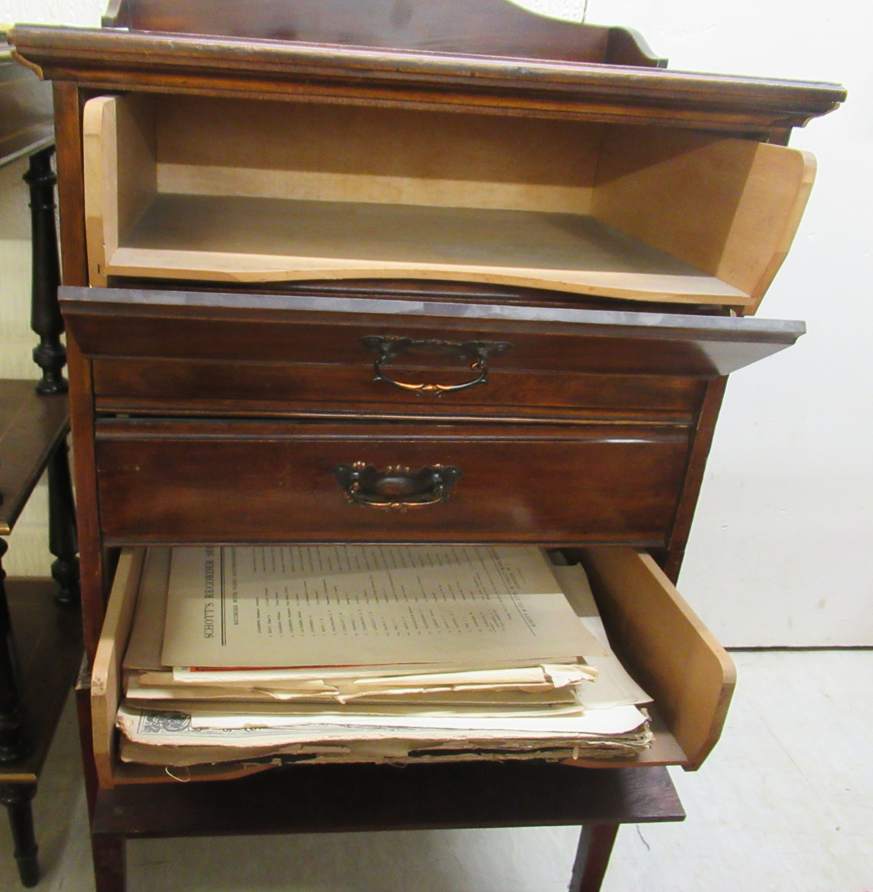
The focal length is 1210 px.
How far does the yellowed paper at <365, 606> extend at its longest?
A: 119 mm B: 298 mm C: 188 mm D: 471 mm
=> B: 298 mm
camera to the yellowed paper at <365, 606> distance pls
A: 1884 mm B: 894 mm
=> B: 894 mm
